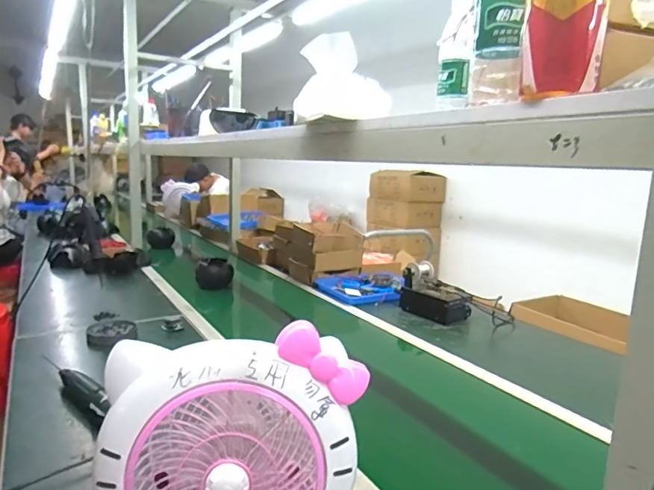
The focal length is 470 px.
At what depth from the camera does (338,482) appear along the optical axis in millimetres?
472

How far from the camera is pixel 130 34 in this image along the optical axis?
6.130 feet

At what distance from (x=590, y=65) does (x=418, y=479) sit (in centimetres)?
80.0

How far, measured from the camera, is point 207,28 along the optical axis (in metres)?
2.171

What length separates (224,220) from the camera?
8.349ft

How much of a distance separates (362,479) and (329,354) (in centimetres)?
28.0

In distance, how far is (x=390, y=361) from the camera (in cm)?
147.7

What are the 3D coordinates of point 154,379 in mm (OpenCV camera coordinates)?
(-167, 130, 453)

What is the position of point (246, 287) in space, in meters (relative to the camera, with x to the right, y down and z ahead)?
(-0.404, 0.213, 2.355)

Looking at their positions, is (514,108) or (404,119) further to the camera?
(404,119)

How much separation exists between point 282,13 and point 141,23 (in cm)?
67.5

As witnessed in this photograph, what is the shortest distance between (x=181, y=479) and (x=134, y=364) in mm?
119

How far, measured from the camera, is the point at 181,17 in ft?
7.013

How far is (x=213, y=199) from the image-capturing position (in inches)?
107.72

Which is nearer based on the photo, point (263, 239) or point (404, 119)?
point (404, 119)

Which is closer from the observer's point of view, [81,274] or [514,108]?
[514,108]

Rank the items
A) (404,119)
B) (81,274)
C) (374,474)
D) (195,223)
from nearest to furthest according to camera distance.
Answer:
(404,119)
(374,474)
(81,274)
(195,223)

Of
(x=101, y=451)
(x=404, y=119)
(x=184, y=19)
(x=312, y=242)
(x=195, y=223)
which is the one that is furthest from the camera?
(x=195, y=223)

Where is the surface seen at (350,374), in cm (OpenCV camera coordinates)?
(2.4, 13.2, 47.8)

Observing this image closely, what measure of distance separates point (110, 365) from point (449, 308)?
3.324 feet

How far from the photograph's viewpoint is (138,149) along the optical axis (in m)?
1.989

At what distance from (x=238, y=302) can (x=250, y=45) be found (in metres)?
1.236

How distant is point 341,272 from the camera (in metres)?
1.697
